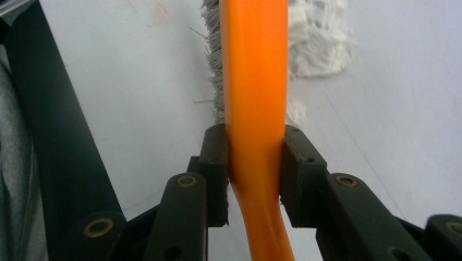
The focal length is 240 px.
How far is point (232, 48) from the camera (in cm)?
8.3
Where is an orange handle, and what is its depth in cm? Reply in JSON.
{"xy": [254, 19], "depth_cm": 7.9}
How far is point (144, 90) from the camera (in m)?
0.218
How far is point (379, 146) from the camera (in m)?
0.189
